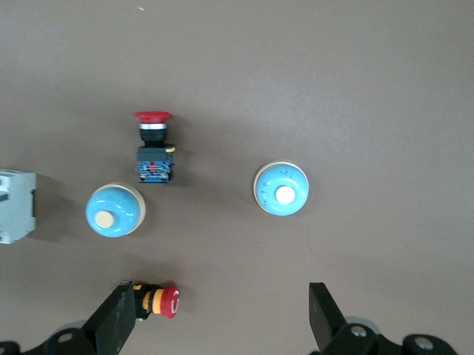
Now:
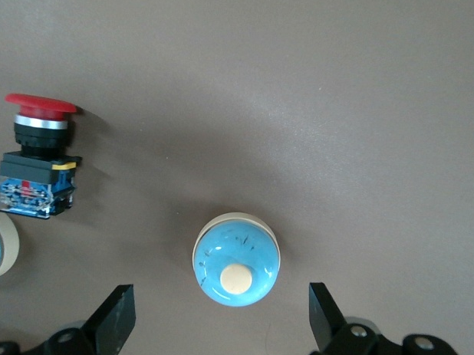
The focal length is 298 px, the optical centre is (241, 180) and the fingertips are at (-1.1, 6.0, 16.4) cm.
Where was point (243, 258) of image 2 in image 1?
[287, 183]
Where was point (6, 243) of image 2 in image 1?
[140, 204]
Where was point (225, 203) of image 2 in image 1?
[269, 157]
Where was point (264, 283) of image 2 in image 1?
[302, 197]
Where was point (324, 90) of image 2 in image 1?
[317, 74]
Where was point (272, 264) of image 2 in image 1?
[304, 186]
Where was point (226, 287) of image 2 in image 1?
[280, 201]
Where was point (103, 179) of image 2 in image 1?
[189, 155]
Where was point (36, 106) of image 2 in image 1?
[149, 116]
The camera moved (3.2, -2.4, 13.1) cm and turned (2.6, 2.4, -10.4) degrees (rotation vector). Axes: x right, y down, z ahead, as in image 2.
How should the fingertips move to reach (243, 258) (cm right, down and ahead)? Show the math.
Same point in image 1: (287, 183)
Lens distortion: small
Corrected for the turn = (287, 183) rotated by (-2.6, -2.4, 10.4) degrees = (272, 204)
Shift in y = 204 - 258 = -54 px
Pixels from centre = 204 - 180 = 24 px
Depth = (focal length × move down - pixels from centre × move ahead) / shift = (298 × (-2.4) - 24 × 13.1) / (-54) = (-715.2 - 314.4) / (-54) = -1029.6 / (-54) = 19.1 cm
Right of the camera = (x - centre x) × depth / focal length = (243 - 241) × 19.1 / 298 = 0.1 cm
Down from the camera = (y - centre y) × depth / focal length = (258 - 180) × 19.1 / 298 = 5.0 cm
Offset = (right, down, depth) - fingertips = (0.1, 5.0, 19.1) - (-1.1, 6.0, 16.4) = (1.2, -1.0, 2.7) cm
Between the fingers? no
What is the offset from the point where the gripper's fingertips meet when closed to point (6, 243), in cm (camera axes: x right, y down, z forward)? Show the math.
Same point in image 1: (140, 204)
Lens distortion: small
Corrected for the turn = (140, 204) rotated by (-2.6, -2.4, 10.4) degrees = (122, 198)
Shift in x = 122 - 6 = 116 px
Pixels from centre = 122 - 241 = -119 px
Depth = (focal length × move right - pixels from centre × move ahead) / shift = (298 × 3.2 - (-119) × 13.1) / 116 = (953.6 - (-1558.9)) / 116 = 2512.5 / 116 = 21.7 cm
Right of the camera ≈ -17.3 cm
Down from the camera ≈ 4.6 cm
Offset = (right, down, depth) - fingertips = (-17.3, 4.6, 21.7) - (-1.1, 6.0, 16.4) = (-16.2, -1.4, 5.3) cm
Between the fingers? no
